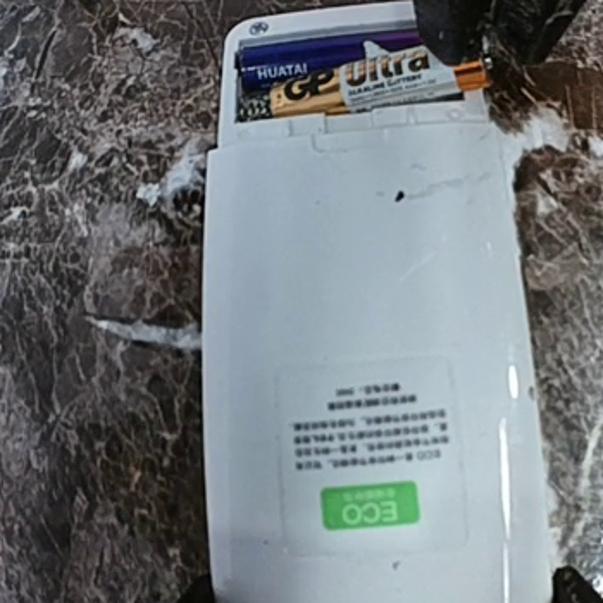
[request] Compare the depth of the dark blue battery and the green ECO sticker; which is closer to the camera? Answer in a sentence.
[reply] Between the dark blue battery and the green ECO sticker, the lens is nearest to the green ECO sticker.
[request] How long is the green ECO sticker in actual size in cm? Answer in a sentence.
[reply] Based on the photo, the length of the green ECO sticker is estimated at 1.4 cm.
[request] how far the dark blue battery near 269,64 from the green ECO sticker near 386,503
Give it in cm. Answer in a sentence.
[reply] Taking depth into account, the dark blue battery near 269,64 and the green ECO sticker near 386,503 are 8.6 cm apart.
